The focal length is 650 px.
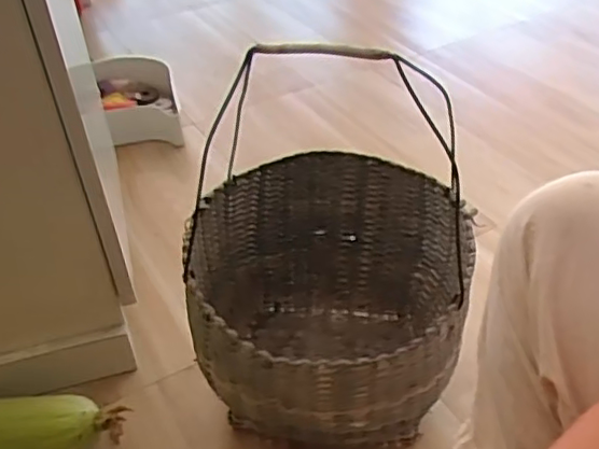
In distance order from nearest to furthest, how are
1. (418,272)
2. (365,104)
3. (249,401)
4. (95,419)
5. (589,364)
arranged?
1. (589,364)
2. (249,401)
3. (95,419)
4. (418,272)
5. (365,104)

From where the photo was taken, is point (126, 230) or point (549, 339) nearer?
point (549, 339)

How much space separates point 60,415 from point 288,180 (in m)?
0.392

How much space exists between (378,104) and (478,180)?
0.963 ft

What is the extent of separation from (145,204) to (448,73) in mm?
740

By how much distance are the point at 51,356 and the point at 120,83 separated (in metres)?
0.768

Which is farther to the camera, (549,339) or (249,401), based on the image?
(249,401)

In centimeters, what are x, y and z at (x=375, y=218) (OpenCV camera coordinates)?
(10.3, -0.9, 88.3)

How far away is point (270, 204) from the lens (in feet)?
2.887

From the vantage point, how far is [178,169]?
1245mm

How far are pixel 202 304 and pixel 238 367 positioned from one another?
70 millimetres

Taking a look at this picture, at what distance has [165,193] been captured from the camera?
121.7 centimetres

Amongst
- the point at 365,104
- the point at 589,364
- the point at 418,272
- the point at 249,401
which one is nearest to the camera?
the point at 589,364

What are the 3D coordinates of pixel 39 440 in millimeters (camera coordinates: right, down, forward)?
(-284, 237, 723)

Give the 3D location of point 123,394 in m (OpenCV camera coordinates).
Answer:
(-0.227, 0.220, 0.850)

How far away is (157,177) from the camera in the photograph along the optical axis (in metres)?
1.246

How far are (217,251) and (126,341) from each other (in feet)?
0.548

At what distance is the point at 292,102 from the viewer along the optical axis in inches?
55.62

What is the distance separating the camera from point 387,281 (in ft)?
2.974

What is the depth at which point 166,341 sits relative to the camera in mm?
904

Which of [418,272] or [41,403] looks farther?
[418,272]

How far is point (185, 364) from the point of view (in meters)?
0.897

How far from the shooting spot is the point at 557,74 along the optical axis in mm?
1533
